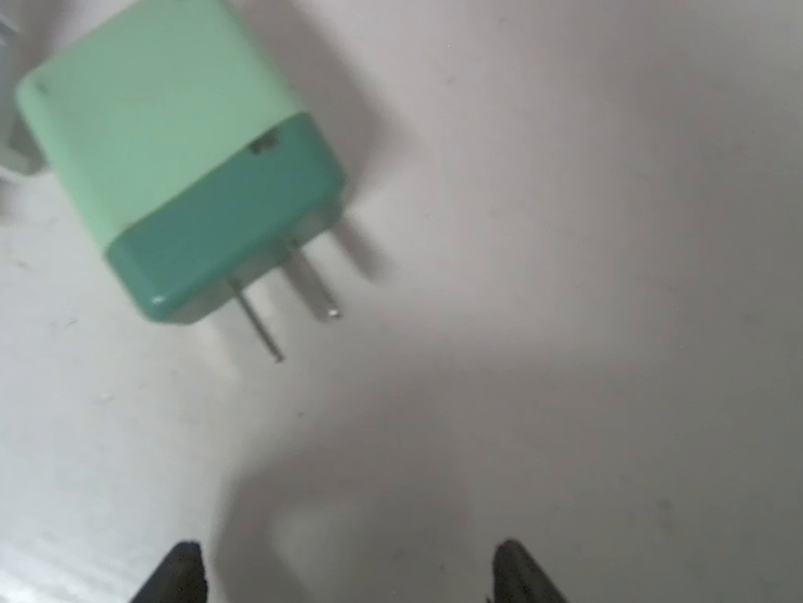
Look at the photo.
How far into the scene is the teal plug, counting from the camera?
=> 8.7 centimeters from the camera.
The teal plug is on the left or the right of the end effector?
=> The answer is left.
